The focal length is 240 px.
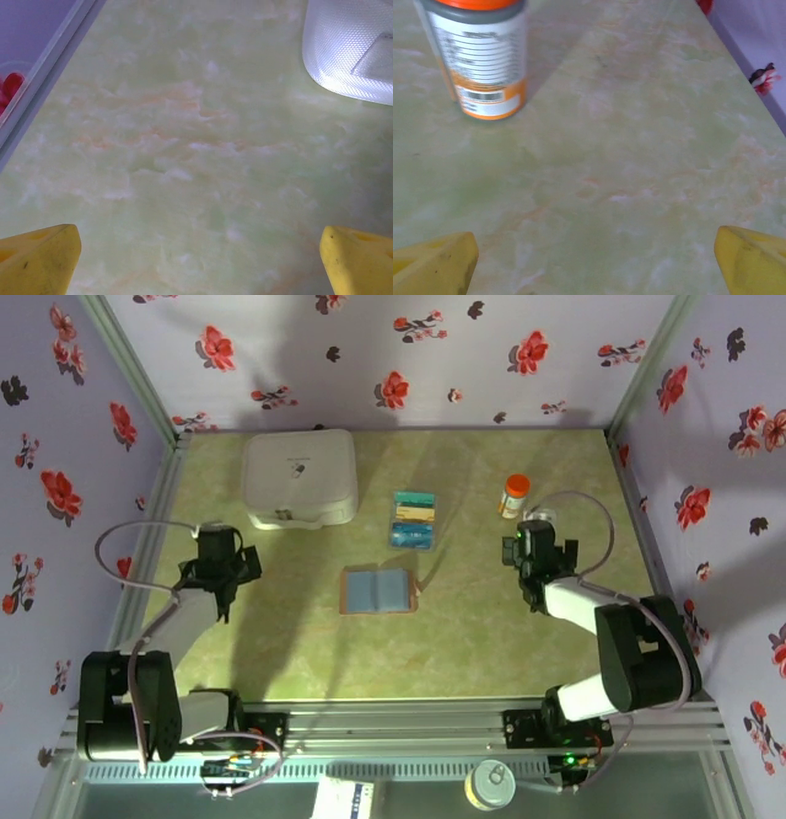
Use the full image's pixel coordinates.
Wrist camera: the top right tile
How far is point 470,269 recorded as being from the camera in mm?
90

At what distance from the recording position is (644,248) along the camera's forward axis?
0.16 m

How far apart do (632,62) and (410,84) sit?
200mm

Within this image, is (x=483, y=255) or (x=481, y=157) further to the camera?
(x=481, y=157)

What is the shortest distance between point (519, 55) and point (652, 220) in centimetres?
14.3

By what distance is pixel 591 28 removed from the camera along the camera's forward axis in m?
0.26

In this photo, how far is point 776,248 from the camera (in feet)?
0.23

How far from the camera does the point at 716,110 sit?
251 millimetres

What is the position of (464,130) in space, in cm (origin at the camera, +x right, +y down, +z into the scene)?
(-9.2, -1.3, 17.2)

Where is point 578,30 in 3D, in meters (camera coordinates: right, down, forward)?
(-0.013, -0.127, 0.257)

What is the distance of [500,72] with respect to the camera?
0.14m

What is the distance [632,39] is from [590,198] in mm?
197

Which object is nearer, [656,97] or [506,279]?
[506,279]

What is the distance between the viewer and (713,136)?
23.1cm

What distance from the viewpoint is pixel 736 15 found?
35.5 centimetres

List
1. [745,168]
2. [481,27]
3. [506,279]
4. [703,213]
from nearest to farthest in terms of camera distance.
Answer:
[481,27]
[506,279]
[703,213]
[745,168]

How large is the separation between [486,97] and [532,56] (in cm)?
8.5
